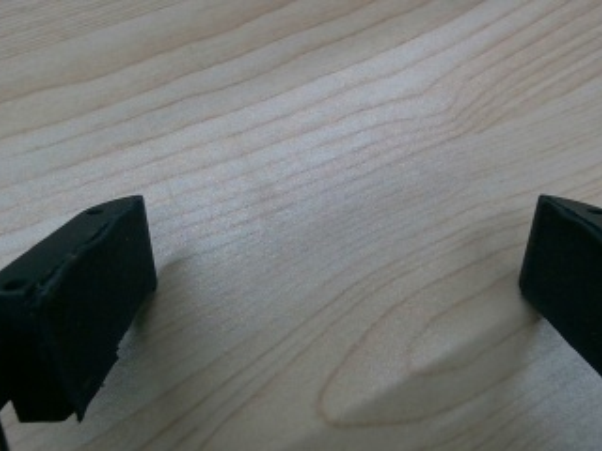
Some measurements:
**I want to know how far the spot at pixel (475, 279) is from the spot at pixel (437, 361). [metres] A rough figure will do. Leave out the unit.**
0.02

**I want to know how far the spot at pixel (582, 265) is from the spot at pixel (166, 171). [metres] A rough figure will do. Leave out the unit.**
0.10

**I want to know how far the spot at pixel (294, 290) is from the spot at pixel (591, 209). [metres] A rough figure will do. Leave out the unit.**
0.06

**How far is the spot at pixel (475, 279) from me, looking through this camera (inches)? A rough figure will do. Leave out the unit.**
4

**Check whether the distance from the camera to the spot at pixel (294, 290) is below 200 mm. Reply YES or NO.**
YES

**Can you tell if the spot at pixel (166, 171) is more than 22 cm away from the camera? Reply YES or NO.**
NO

